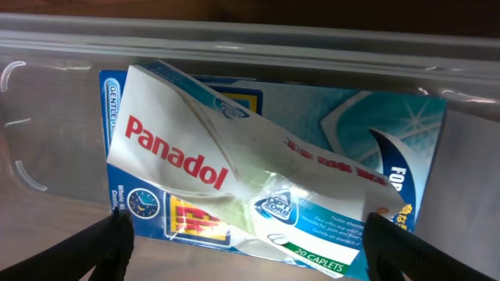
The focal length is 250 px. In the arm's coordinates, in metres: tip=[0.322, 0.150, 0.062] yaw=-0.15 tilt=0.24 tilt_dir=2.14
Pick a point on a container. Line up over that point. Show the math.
Container: pixel (58, 49)
Going straight down, the gripper lands at: (252, 215)
Error right in the image ≈ -0.143 m
Error up in the image ≈ 0.074 m
Image right, in the arm's axes = (cos(yaw), sin(yaw)) = (cos(-0.15), sin(-0.15)) = (0.989, -0.149)
Image up, in the arm's axes = (-sin(yaw), cos(yaw)) = (0.149, 0.989)
Move = error right × image right + error up × image up = -0.143 × (0.989, -0.149) + 0.074 × (0.149, 0.989) = (-0.130, 0.094) m
Target = tip + move = (0.322, 0.150) + (-0.130, 0.094) = (0.192, 0.244) m
Length of the move = √((-0.130)² + 0.094²) = 0.160 m
Already lined up (within 0.02 m)? 0.160 ≥ 0.02, so no
